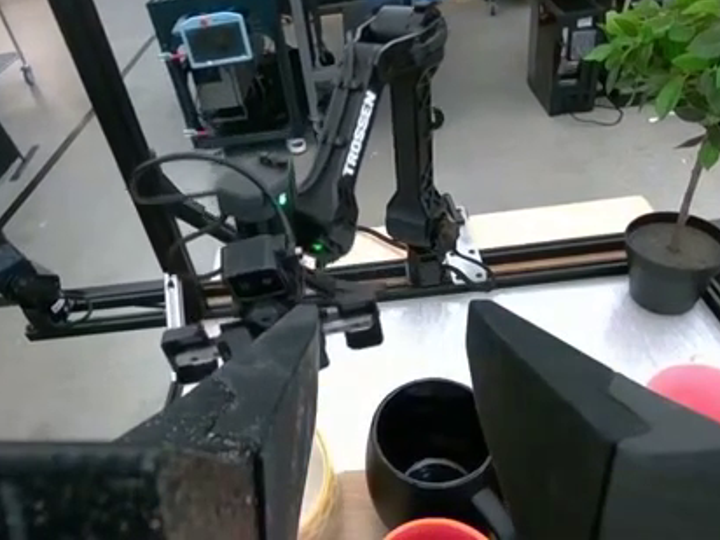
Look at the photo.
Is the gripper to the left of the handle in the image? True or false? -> True
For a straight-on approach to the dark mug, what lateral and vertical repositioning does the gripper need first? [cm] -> Right: 6.7 cm, down: 22.2 cm
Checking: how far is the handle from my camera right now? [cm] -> Roughly 35.4 cm
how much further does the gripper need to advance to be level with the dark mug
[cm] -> Roughly 17.7 cm
